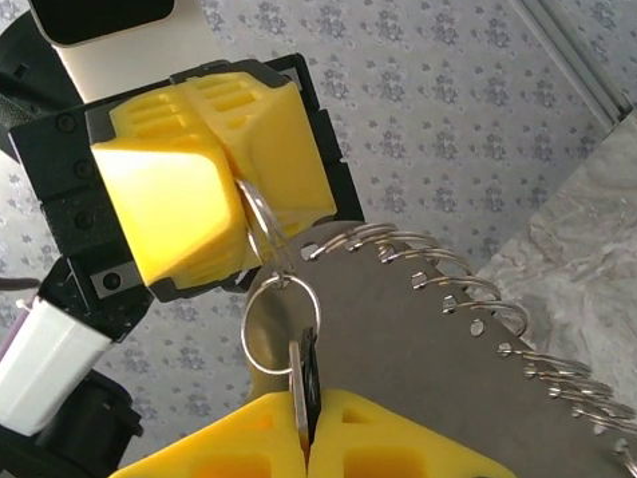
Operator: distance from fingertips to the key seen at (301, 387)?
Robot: 1.3 cm
